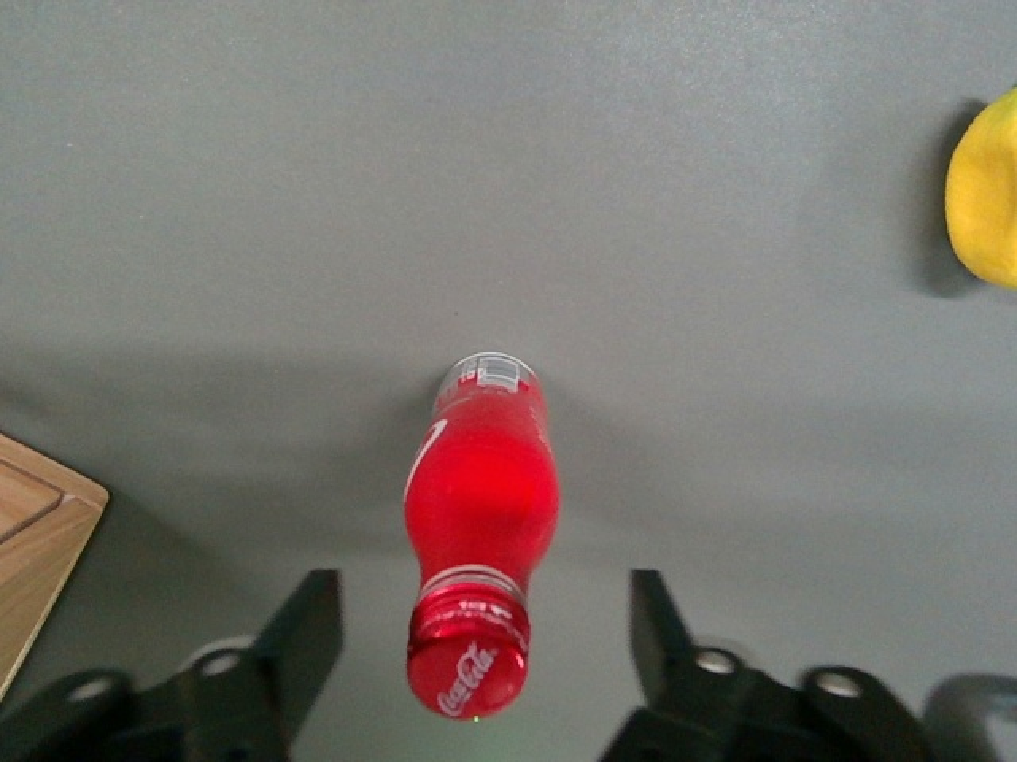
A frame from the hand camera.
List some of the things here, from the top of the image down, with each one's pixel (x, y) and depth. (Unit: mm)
1. yellow object: [981, 183], 265 mm
2. red coca-cola bottle: [482, 494], 169 mm

